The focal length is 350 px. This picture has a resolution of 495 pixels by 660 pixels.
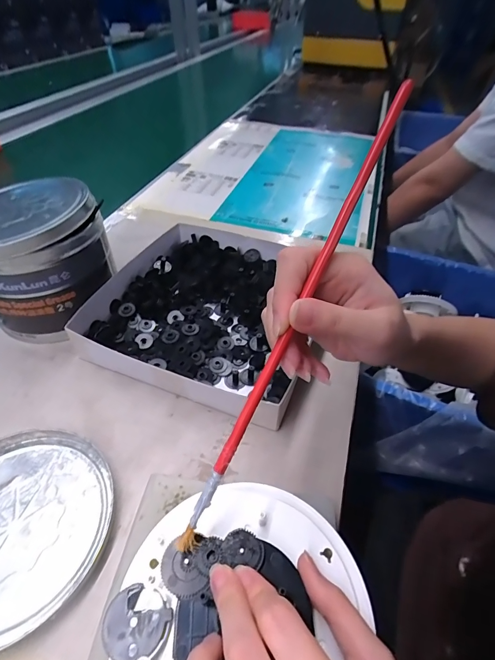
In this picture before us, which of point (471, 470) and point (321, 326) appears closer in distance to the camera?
point (321, 326)

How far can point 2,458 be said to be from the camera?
0.264m

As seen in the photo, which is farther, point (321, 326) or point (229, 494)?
point (229, 494)

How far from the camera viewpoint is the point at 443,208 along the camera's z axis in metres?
0.873

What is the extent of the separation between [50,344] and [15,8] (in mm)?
1710

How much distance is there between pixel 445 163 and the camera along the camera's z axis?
2.247 ft

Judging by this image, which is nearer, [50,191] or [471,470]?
[50,191]

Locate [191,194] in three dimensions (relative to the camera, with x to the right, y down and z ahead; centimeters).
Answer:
(-9.2, -22.4, 57.4)

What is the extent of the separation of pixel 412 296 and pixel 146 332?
61.9cm

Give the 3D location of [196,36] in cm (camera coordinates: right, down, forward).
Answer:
(-21.6, -125.4, 148.2)

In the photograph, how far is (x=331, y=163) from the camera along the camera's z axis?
0.682 m

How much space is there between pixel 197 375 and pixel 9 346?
0.628ft

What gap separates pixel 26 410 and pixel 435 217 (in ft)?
3.193

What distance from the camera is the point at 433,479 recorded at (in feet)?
1.668

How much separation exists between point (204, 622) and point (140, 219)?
48.6cm

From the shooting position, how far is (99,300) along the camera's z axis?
1.151 feet

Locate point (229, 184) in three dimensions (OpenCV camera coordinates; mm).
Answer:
(-32, -256, 607)

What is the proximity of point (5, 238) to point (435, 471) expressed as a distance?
1.945ft

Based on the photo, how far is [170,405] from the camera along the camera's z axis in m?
0.299

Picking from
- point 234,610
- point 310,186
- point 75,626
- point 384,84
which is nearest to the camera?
point 234,610

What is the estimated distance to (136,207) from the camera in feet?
1.746

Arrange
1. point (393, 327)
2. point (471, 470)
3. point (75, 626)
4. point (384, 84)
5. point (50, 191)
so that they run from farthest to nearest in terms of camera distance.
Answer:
1. point (384, 84)
2. point (471, 470)
3. point (50, 191)
4. point (75, 626)
5. point (393, 327)

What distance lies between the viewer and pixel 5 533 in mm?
230
